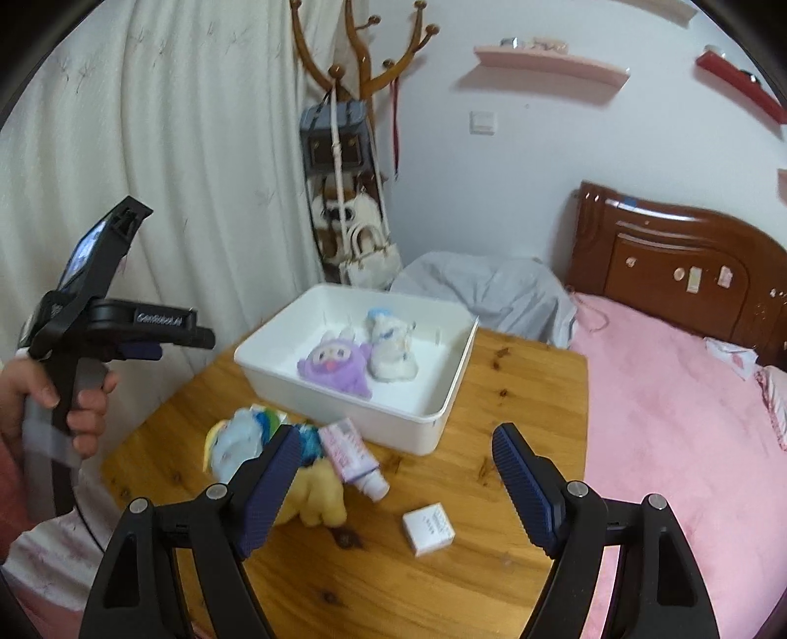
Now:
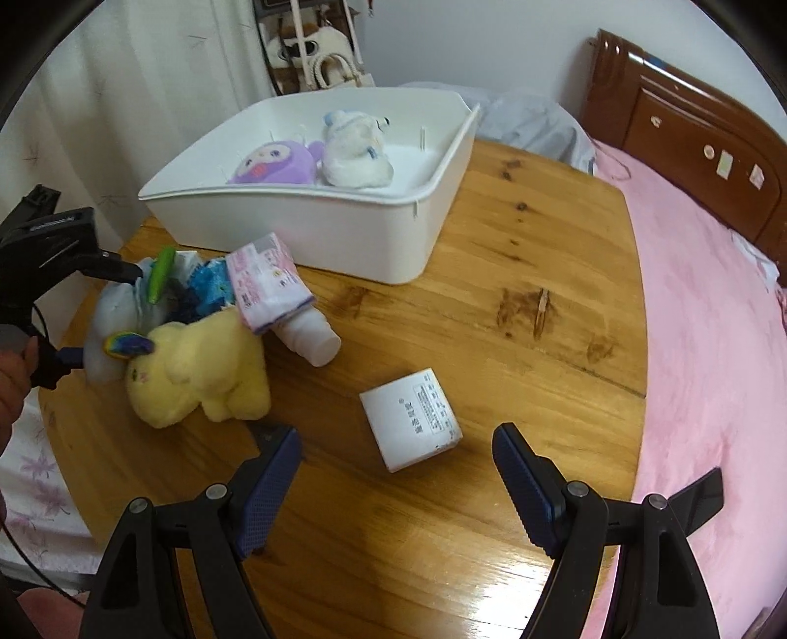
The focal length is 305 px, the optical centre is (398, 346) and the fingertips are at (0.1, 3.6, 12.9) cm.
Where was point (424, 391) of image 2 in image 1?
[435, 514]
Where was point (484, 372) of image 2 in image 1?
[469, 504]
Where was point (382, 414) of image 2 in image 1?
[412, 525]
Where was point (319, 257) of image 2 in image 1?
[374, 436]
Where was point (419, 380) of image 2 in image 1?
[433, 508]
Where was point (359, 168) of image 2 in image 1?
[396, 369]
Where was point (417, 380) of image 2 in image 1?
[432, 508]
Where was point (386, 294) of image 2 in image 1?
[414, 460]
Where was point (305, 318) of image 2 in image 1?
[371, 475]
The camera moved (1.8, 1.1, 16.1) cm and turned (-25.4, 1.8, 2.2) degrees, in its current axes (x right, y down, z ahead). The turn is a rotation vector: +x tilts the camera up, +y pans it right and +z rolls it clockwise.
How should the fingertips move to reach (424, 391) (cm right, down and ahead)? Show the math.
Match in image 1: (435, 514)
Lens distortion: too large to triangulate
Estimated depth ~ 15.0 cm
Right of the camera = (x - centre x) * depth / focal length = (424 - 398) * 15.0 / 305 = 1.3 cm
Down from the camera = (y - centre y) * depth / focal length = (391 - 346) * 15.0 / 305 = 2.2 cm
From the fingertips = (right, down, depth) - fingertips = (1.3, 2.2, 15.0) - (0.1, 3.6, 12.9) = (1.2, -1.4, 2.1) cm
Between the fingers? no
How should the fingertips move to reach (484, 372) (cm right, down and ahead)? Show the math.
Match in image 1: (469, 504)
Lens distortion: too large to triangulate
Estimated depth ~ 18.7 cm
Right of the camera ~ 5.4 cm
Down from the camera ~ 1.7 cm
From the fingertips = (right, down, depth) - fingertips = (5.4, 1.7, 18.7) - (0.1, 3.6, 12.9) = (5.3, -1.9, 5.8) cm
Between the fingers? no
